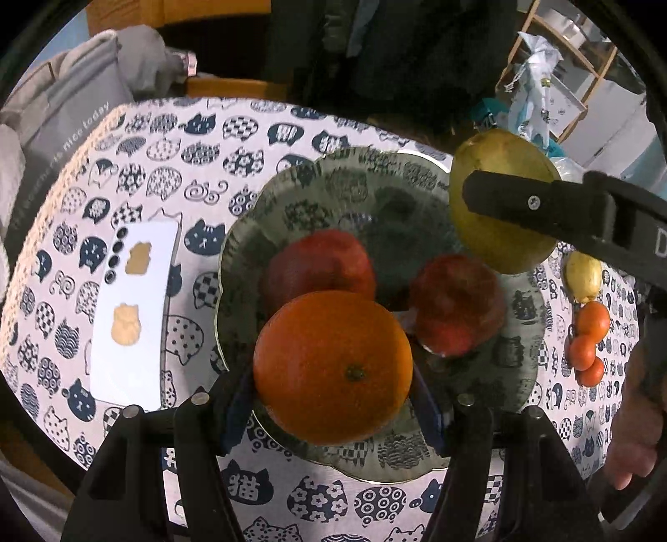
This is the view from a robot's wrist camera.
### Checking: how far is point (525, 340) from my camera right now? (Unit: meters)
0.187

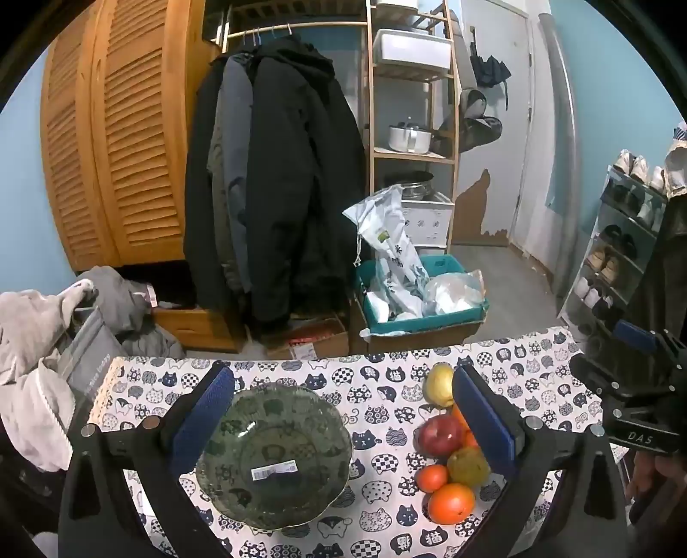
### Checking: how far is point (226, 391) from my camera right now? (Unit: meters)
0.099

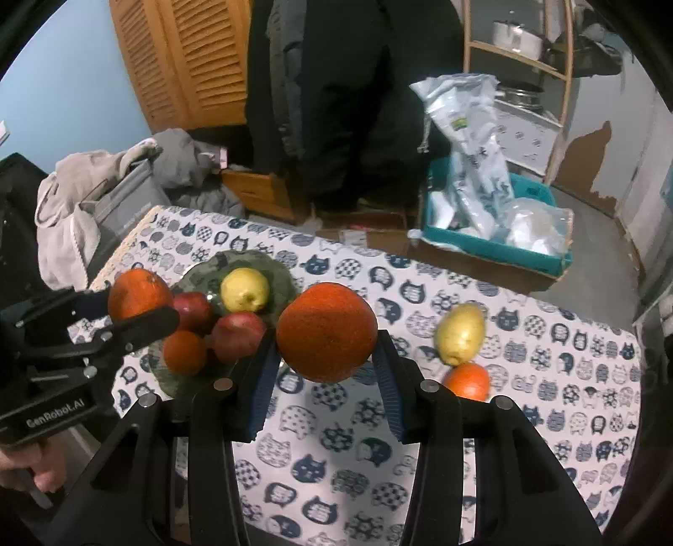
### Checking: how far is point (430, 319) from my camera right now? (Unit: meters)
0.329

